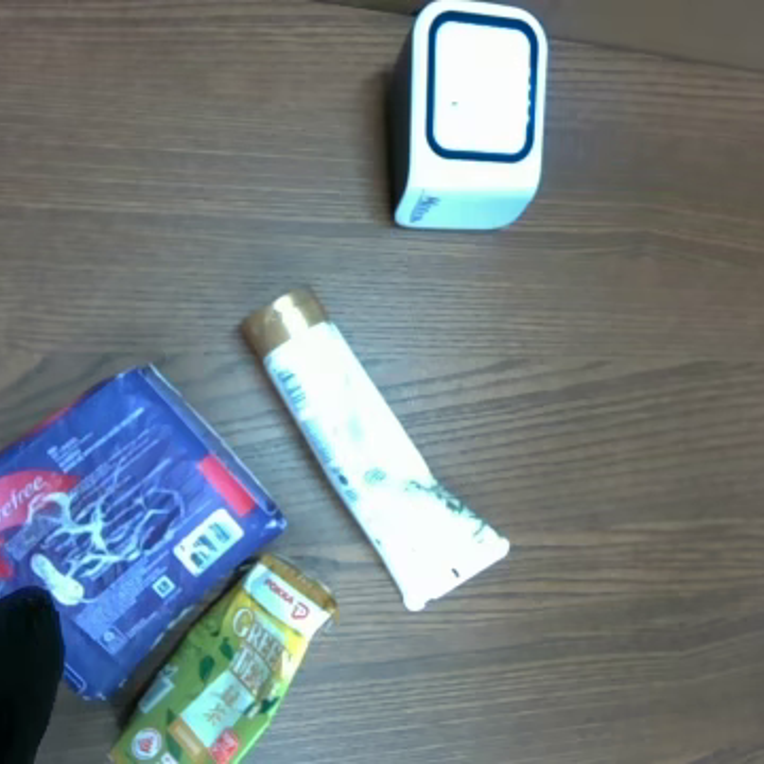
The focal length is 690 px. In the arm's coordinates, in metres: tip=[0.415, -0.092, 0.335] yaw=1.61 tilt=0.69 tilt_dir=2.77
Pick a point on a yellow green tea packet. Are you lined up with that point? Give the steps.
Yellow green tea packet: pixel (221, 686)
Going straight down, the gripper lands at: (239, 531)
Offset right in the picture ≈ -0.005 m
Offset up in the picture ≈ -0.081 m
Picture right, in the arm's axes = (cos(yaw), sin(yaw)) = (cos(1.61), sin(1.61)) = (-0.039, 0.999)
Picture up, in the arm's axes = (-sin(yaw), cos(yaw)) = (-0.999, -0.039)
Move = offset right × picture right + offset up × picture up = -0.005 × (-0.039, 0.999) + (-0.081) × (-0.999, -0.039) = (0.081, -0.002) m
Target = tip + move = (0.415, -0.092) + (0.081, -0.002) = (0.496, -0.094) m
Length of the move = √(0.081² + (-0.002)²) = 0.081 m
Lined up (within 0.02 m)? 0.081 ≥ 0.02, so no
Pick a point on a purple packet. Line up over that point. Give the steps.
Purple packet: pixel (117, 510)
Going straight down, the gripper lands at: (239, 531)
Offset right in the picture ≈ -0.061 m
Offset up in the picture ≈ 0.011 m
Picture right, in the arm's axes = (cos(yaw), sin(yaw)) = (cos(1.61), sin(1.61)) = (-0.039, 0.999)
Picture up, in the arm's axes = (-sin(yaw), cos(yaw)) = (-0.999, -0.039)
Move = offset right × picture right + offset up × picture up = -0.061 × (-0.039, 0.999) + 0.011 × (-0.999, -0.039) = (-0.009, -0.061) m
Target = tip + move = (0.415, -0.092) + (-0.009, -0.061) = (0.406, -0.153) m
Length of the move = √((-0.009)² + (-0.061)²) = 0.062 m
Lined up to begin with (within 0.02 m)? 0.062 ≥ 0.02, so no
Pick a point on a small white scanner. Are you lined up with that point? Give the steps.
Small white scanner: pixel (465, 98)
Going straight down, the gripper lands at: (239, 531)
Offset right in the picture ≈ 0.120 m
Offset up in the picture ≈ 0.259 m
Picture right, in the arm's axes = (cos(yaw), sin(yaw)) = (cos(1.61), sin(1.61)) = (-0.039, 0.999)
Picture up, in the arm's axes = (-sin(yaw), cos(yaw)) = (-0.999, -0.039)
Move = offset right × picture right + offset up × picture up = 0.120 × (-0.039, 0.999) + 0.259 × (-0.999, -0.039) = (-0.263, 0.110) m
Target = tip + move = (0.415, -0.092) + (-0.263, 0.110) = (0.152, 0.018) m
Length of the move = √((-0.263)² + 0.110²) = 0.285 m
Lined up (within 0.02 m)? 0.285 ≥ 0.02, so no
